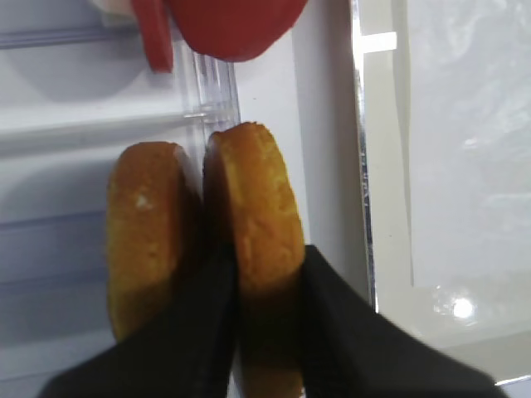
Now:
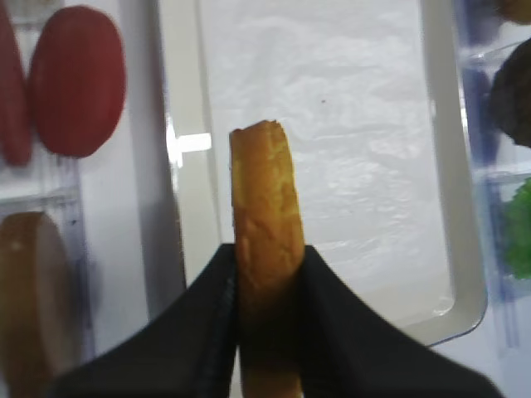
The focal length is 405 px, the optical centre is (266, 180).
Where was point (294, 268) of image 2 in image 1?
on the gripper
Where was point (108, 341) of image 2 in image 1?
hidden
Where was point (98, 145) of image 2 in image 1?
[276, 39]
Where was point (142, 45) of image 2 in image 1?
out of view
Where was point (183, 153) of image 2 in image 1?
[365, 55]
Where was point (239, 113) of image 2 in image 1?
out of view
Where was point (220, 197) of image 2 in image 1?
[410, 122]
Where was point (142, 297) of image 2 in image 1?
hidden
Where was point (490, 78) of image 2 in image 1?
out of view
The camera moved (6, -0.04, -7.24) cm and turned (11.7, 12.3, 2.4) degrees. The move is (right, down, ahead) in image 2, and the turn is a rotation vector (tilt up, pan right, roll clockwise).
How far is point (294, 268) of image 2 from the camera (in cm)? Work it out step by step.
Match in image 1: it moves with the camera, so can't triangulate
Depth ≈ 10.2 cm
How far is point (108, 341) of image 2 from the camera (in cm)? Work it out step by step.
Match in image 1: hidden, so can't triangulate
Depth ≈ 26.3 cm
